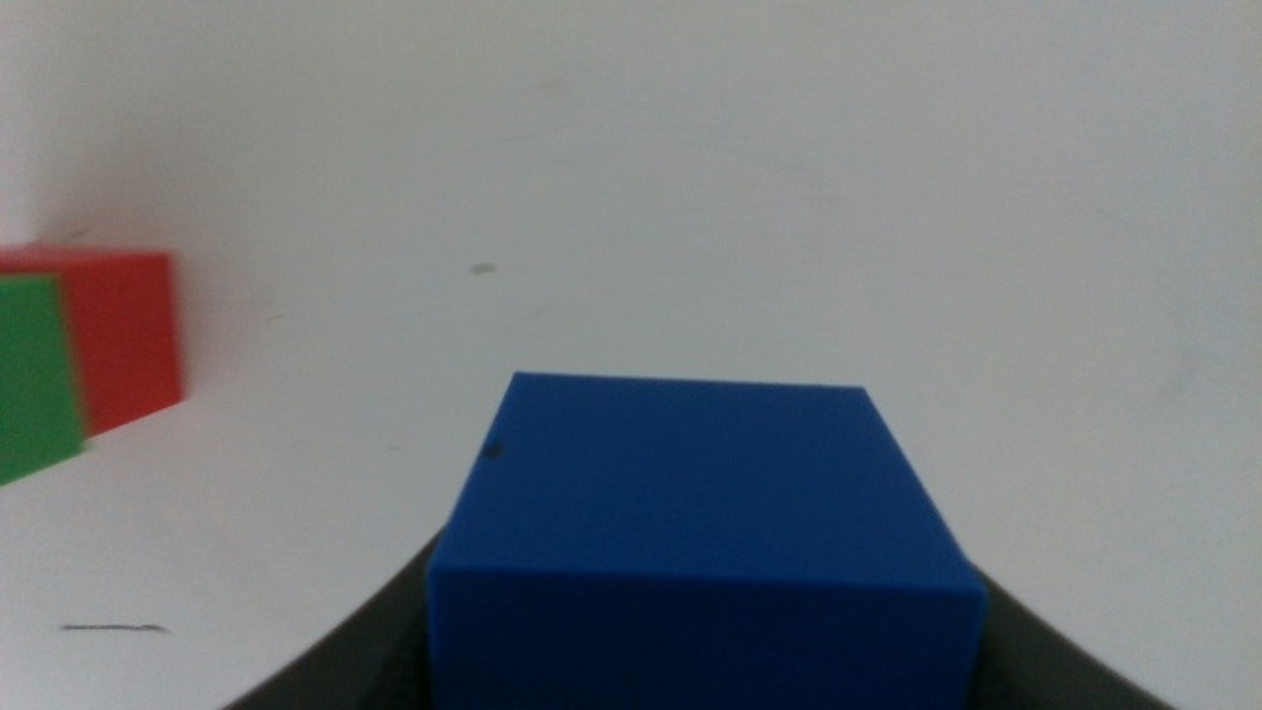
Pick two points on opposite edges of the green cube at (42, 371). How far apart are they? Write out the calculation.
Actual size ≈ 5.1 cm
Opposite edges: (42, 277), (42, 466)
Apparent size = 466 − 277 = 189 px
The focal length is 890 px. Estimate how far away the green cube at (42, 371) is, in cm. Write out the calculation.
Depth = focal length × actual size / apparent size = 890 × 5.1 / 189 = 24.0 cm
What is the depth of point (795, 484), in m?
0.101
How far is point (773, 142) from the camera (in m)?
0.263
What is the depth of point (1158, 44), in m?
0.249
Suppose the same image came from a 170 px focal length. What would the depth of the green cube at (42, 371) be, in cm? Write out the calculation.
Depth = focal length × actual size / apparent size = 170 × 5.1 / 189 = 4.6 cm
